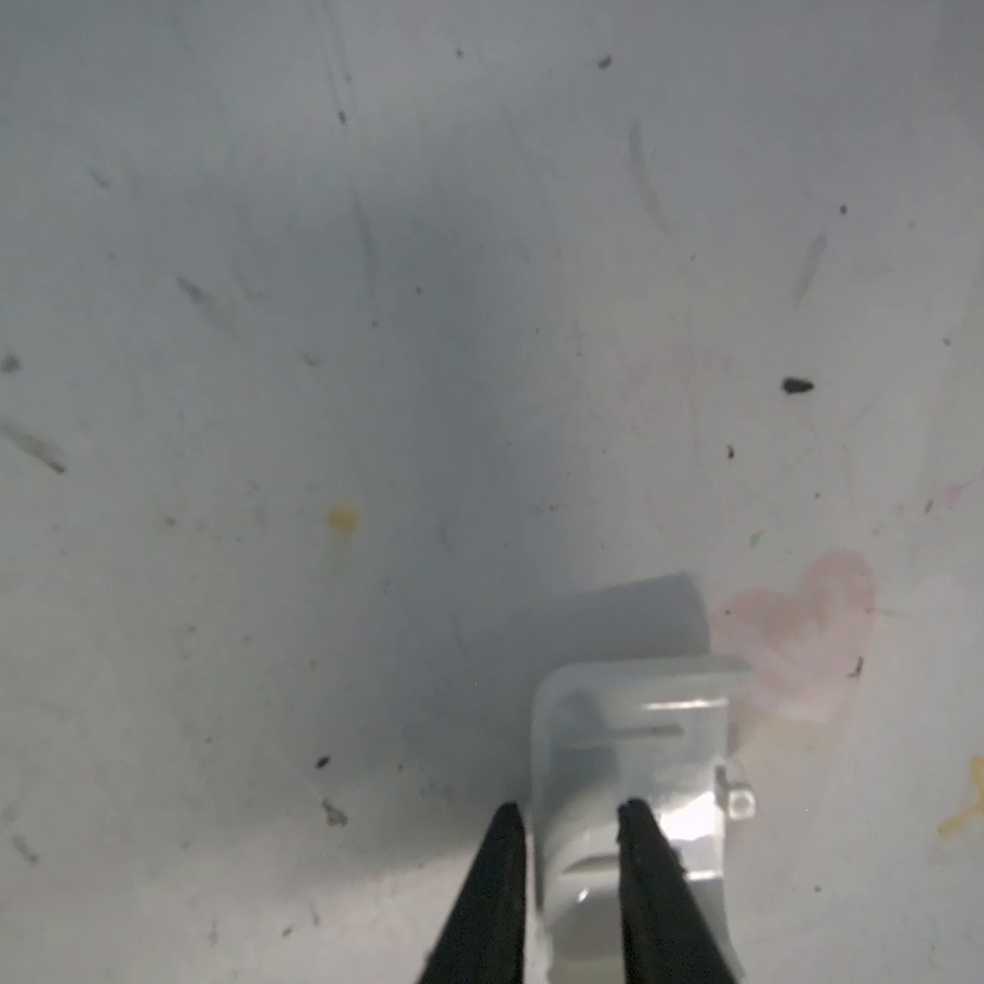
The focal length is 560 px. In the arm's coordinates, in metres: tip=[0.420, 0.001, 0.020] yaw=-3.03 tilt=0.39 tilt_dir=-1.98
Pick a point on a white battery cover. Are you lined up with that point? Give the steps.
White battery cover: at (643, 732)
Where the gripper would land: (557, 826)
Gap right in the picture: about 0.016 m
Gap up in the picture: about 0.014 m
Picture right, in the arm's axes = (cos(yaw), sin(yaw)) = (cos(-3.03), sin(-3.03)) = (-0.994, -0.111)
Picture up, in the arm's axes = (-sin(yaw), cos(yaw)) = (0.111, -0.994)
Move = gap right * picture right + gap up * picture up = 0.016 * (-0.994, -0.111) + 0.014 * (0.111, -0.994) = (-0.014, -0.016) m
New position = tip + move = (0.420, 0.001) + (-0.014, -0.016) = (0.406, -0.015) m
Length of the move = sqrt((-0.014)^2 + (-0.016)^2) = 0.021 m
Lined up (within 0.02 m)? 0.021 >= 0.02, so no
